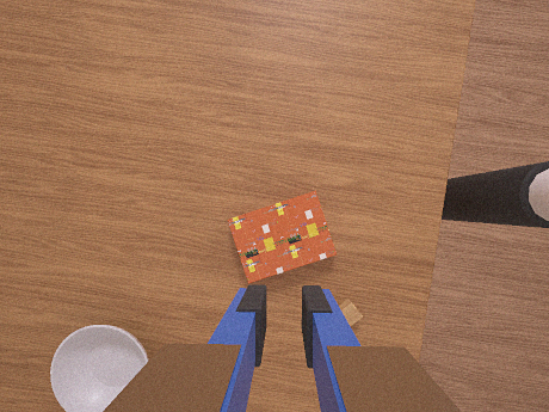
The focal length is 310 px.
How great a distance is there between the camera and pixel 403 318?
1.382ft

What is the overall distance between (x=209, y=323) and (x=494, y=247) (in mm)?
1224

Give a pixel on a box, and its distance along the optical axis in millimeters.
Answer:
(282,237), 401 millimeters

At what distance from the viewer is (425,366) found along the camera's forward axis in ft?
3.931

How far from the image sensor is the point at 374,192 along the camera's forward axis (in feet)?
1.390

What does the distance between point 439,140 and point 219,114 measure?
31.0 centimetres

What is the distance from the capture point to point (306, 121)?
0.428 m

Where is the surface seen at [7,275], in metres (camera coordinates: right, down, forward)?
(-0.381, 0.099, 0.444)

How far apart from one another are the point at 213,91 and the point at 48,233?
0.310 meters

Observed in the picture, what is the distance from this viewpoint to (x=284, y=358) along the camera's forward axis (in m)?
0.428

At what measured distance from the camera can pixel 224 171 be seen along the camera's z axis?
0.432 meters

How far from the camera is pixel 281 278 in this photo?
1.406 ft

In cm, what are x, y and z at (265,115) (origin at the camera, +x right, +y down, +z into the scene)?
(-1.2, -12.7, 43.0)

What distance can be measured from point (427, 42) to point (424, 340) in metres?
1.154

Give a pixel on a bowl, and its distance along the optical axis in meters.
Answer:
[94,369], 0.434 meters

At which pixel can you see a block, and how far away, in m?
[350,312], 0.401 m

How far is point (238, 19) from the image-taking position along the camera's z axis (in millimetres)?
432
